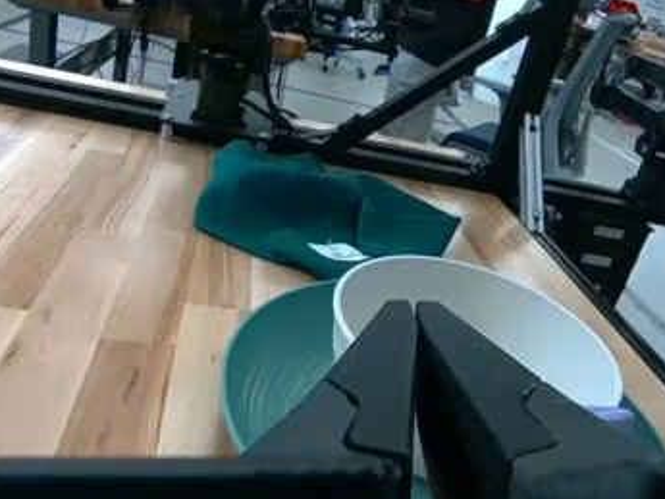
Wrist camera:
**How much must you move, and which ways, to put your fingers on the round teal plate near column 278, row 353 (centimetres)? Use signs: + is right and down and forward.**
-6.3, +14.3, +22.7

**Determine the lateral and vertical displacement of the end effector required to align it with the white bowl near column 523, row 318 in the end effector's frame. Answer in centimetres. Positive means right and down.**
+8.5, +13.0

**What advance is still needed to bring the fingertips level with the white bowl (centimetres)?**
24.5

